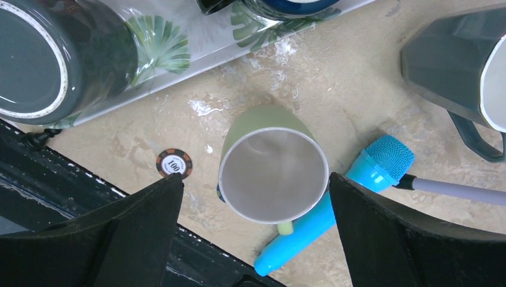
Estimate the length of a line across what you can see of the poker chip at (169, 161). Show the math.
Physical size ~ 4.0 cm
Edges: (156, 160), (192, 165)
Size in the image = sqrt((192 - 156)**2 + (165 - 160)**2) = 36 px
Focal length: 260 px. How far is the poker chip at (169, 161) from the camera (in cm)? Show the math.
Depth = focal length * physical size / size in the image = 260 * 4.0 / 36 = 28.9 cm
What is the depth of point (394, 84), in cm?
26.8
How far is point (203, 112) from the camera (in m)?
0.270
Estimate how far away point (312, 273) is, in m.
0.377
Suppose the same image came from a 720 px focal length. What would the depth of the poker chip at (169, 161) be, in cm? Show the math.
Depth = focal length * physical size / size in the image = 720 * 4.0 / 36 = 80.0 cm
